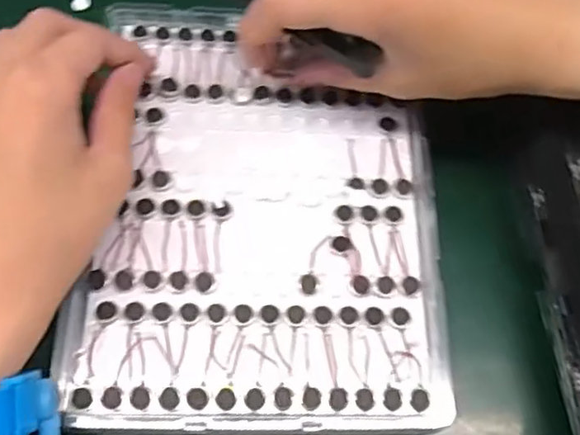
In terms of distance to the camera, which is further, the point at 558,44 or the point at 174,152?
the point at 174,152

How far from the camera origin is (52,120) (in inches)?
9.51

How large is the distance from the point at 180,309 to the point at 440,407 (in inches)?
4.78

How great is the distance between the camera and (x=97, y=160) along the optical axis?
25.9cm

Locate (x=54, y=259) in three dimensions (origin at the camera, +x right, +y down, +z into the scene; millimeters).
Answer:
(-92, 16, 240)

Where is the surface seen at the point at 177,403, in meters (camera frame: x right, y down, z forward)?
(-0.047, 0.078, 0.261)

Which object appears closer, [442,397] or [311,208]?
[442,397]

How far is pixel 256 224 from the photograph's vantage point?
29.6 centimetres

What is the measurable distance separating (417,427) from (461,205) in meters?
0.135

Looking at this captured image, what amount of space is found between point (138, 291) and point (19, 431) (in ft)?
0.249

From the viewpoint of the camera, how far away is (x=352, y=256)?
0.293m

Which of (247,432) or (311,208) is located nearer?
(247,432)

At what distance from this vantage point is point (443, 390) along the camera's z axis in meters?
0.269

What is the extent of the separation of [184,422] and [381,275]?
0.111m

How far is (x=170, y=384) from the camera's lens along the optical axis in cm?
26.4

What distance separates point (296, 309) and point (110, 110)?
0.403ft

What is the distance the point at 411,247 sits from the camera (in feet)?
0.981

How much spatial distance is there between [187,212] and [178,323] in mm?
54

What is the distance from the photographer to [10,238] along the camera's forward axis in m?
0.229

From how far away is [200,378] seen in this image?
26.7 cm

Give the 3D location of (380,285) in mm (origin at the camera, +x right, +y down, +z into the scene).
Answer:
(42, 32, 288)
